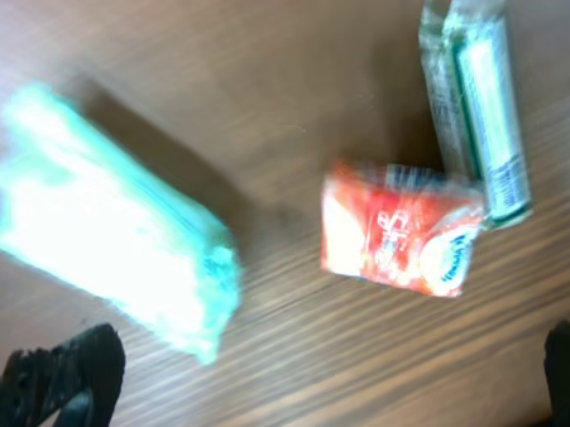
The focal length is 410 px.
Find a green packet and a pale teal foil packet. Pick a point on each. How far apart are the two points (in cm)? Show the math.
Green packet: at (463, 28), depth ≈ 16.2 cm
Pale teal foil packet: at (95, 222), depth ≈ 16.4 cm
Difference across the image ≈ 16.6 cm
Depth difference = 16.4 − 16.2 = 0.2 cm
Total distance = √(difference across the image² + depth difference²) = √(16.6² + 0.2²) = 16.6 cm
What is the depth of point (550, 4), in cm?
19.3
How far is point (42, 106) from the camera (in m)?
0.162
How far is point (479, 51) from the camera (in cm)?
16.4
